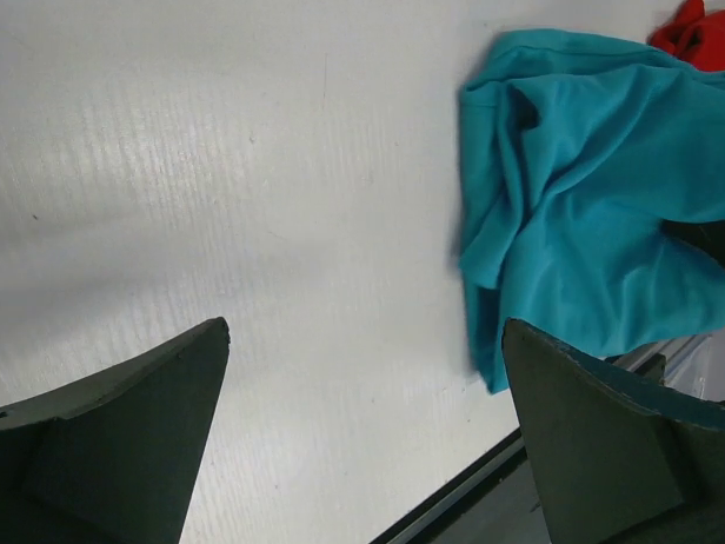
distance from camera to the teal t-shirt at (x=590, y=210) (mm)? 297 mm
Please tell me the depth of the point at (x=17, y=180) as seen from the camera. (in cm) 14.6 cm
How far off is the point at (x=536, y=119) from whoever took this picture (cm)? 26.2 cm
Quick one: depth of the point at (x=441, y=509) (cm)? 33.6 cm
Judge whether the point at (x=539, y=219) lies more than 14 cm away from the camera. Yes
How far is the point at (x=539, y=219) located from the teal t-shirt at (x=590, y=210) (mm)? 48 mm
